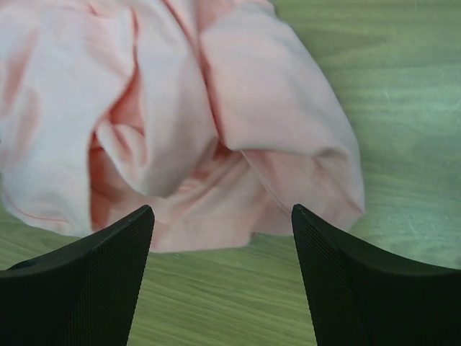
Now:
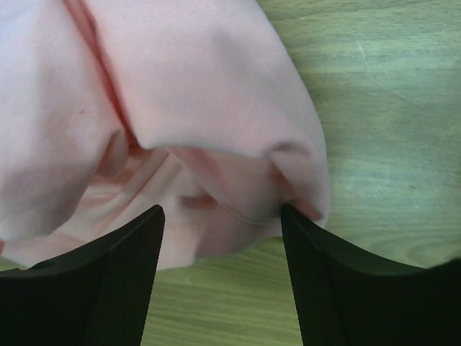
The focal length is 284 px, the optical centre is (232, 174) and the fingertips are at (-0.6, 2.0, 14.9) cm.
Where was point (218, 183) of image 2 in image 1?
[273, 181]
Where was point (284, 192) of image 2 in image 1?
[327, 190]
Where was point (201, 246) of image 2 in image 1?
[254, 233]
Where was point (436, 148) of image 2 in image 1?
[443, 169]
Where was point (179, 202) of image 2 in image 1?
[242, 197]
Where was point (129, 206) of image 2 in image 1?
[205, 195]
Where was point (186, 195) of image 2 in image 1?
[248, 192]
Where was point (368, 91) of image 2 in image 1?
[391, 124]
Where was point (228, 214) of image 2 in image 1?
[277, 207]
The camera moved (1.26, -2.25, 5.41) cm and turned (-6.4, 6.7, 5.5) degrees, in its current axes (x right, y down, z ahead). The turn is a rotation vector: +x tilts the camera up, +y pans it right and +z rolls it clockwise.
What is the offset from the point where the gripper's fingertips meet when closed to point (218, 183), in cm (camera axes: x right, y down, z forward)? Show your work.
In image 1: (273, 181)
Lens distortion: small
With the camera's turn undone = (273, 181) rotated by (6.4, -6.7, -5.5) degrees = (239, 147)
Parallax in y = 147 - 183 = -36 px
Pixels from centre = 147 - 174 = -27 px
Depth = (focal length * move down - pixels from centre * move ahead) / parallax = (284 * (-2.25) - (-27) * 5.41) / (-36) = (-639 - (-146.07)) / (-36) = -492.93 / (-36) = 13.7 cm
Right of the camera = (x - centre x) * depth / focal length = (218 - 232) * 13.7 / 284 = -0.7 cm
Down from the camera = (y - centre y) * depth / focal length = (183 - 174) * 13.7 / 284 = 0.4 cm
Offset = (right, down, depth) - fingertips = (-0.7, 0.4, 13.7) - (-0.6, 2.0, 14.9) = (-0.1, -1.6, -1.2) cm
Between the fingers? no
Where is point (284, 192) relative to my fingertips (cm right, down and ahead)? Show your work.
In image 1: (327, 190)
Lens distortion: small
With the camera's turn undone = (327, 190) rotated by (6.4, -6.7, -5.5) degrees = (291, 151)
Parallax in y = 151 - 192 = -41 px
Pixels from centre = 151 - 174 = -23 px
Depth = (focal length * move down - pixels from centre * move ahead) / parallax = (284 * (-2.25) - (-23) * 5.41) / (-41) = (-639 - (-124.43)) / (-41) = -514.57 / (-41) = 12.6 cm
Right of the camera = (x - centre x) * depth / focal length = (284 - 232) * 12.6 / 284 = 2.3 cm
Down from the camera = (y - centre y) * depth / focal length = (192 - 174) * 12.6 / 284 = 0.8 cm
Offset = (right, down, depth) - fingertips = (2.3, 0.8, 12.6) - (-0.6, 2.0, 14.9) = (2.9, -1.2, -2.3) cm
Between the fingers? no
